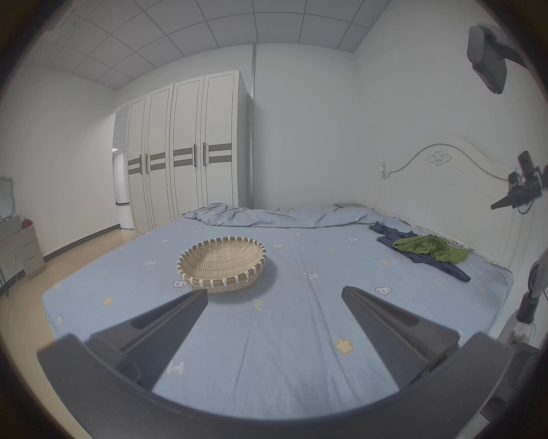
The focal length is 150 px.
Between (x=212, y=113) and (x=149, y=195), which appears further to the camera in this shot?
(x=149, y=195)

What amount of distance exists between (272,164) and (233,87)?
100.7cm

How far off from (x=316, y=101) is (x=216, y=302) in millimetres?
2294

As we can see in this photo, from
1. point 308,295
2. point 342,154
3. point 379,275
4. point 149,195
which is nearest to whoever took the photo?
point 308,295

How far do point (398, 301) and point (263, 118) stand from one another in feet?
6.987

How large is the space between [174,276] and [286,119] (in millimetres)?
2012

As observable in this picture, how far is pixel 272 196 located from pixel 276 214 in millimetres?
959

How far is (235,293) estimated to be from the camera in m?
0.369

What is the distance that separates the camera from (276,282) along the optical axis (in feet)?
1.373

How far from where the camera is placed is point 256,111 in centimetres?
167.4

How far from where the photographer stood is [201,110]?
1.223m

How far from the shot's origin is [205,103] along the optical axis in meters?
1.204

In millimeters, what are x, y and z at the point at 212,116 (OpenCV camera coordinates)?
(-620, -1032, 1245)

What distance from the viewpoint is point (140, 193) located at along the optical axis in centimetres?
144.4

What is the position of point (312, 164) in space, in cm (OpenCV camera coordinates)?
(49.7, -71.1, 183.7)

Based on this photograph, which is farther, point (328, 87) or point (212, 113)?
point (328, 87)

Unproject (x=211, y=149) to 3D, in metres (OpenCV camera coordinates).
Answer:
(-0.633, -0.688, 1.336)

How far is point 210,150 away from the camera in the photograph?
1.337m

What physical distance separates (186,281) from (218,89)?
1746 mm

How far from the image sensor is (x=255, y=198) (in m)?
1.972

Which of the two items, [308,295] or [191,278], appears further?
[308,295]

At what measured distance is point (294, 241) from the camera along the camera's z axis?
719mm

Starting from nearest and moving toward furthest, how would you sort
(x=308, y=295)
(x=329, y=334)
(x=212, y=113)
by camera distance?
(x=329, y=334), (x=308, y=295), (x=212, y=113)
